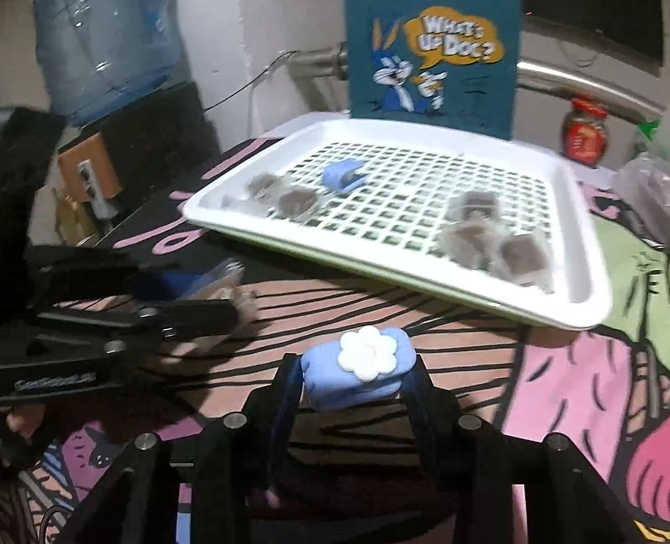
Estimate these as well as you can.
camera to the point at (380, 380) distance pls
(Unit: cm) No need to be exact. Answer: Around 10cm
Is the point at (583, 251) nearer than 35cm to the camera or not? Write 1 for yes and 0 for no. Answer: 1
What's the as-the-crow-flies distance from the point at (407, 426) to the point at (583, 251), in cm? No need to be exact. Answer: Around 16cm
Can you tell how far the point at (407, 426) is from the camera, in cm? No need to be exact. Answer: Around 13cm
